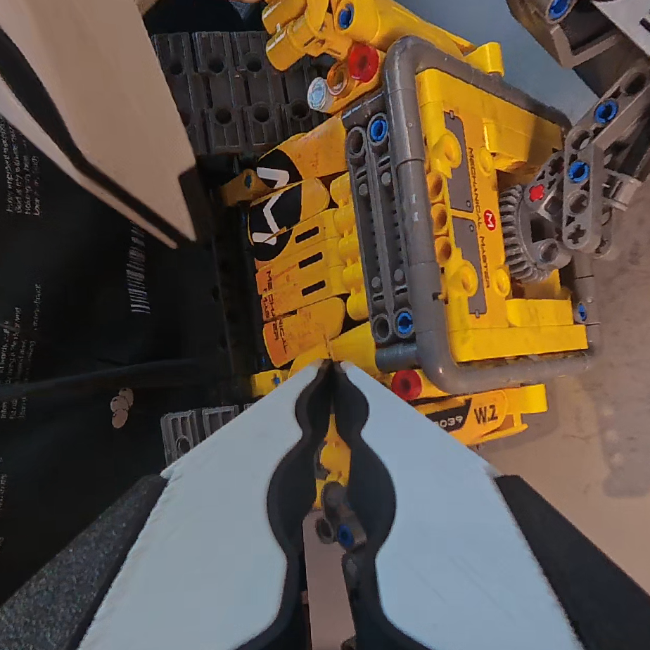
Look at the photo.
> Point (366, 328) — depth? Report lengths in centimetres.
15
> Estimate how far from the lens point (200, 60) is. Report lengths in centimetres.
18
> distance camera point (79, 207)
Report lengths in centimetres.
27
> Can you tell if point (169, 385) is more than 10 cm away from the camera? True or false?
true
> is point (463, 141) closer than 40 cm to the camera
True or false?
true
